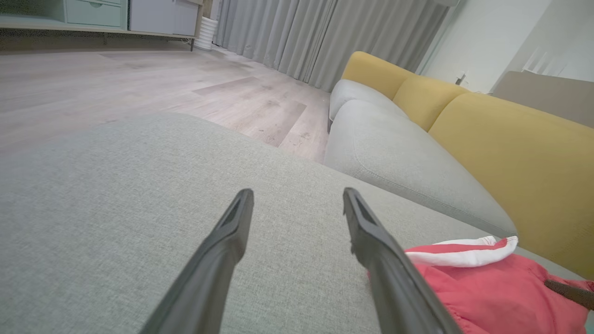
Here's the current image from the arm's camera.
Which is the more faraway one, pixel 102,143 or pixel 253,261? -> Pixel 102,143.
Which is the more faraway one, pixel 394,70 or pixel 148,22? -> Pixel 394,70.
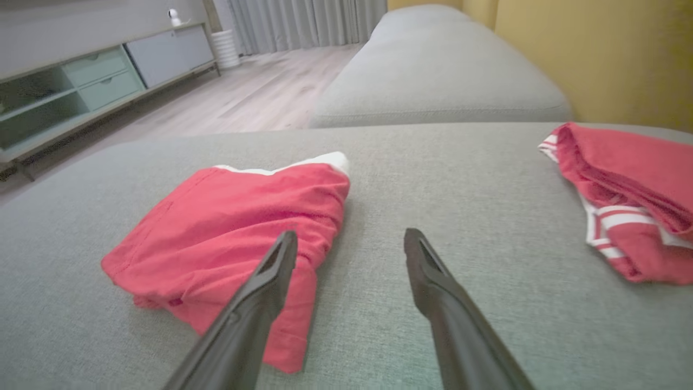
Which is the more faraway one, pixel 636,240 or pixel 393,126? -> Pixel 393,126.
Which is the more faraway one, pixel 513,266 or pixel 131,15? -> Pixel 131,15.
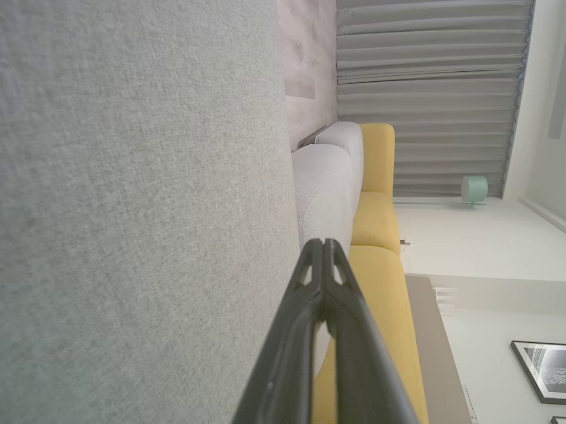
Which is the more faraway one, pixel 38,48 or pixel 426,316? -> Pixel 426,316.
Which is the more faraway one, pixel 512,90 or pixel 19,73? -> Pixel 512,90.
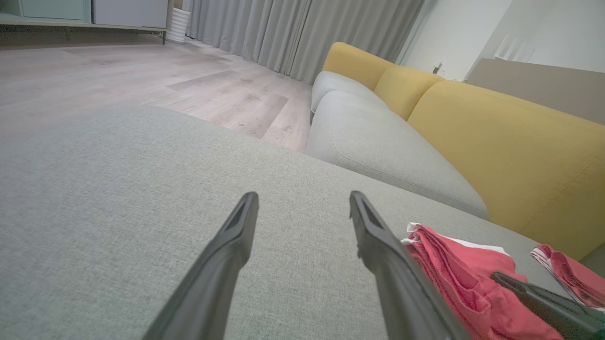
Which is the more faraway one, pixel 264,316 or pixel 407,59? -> Pixel 407,59.
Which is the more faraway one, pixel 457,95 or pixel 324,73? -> Pixel 324,73.
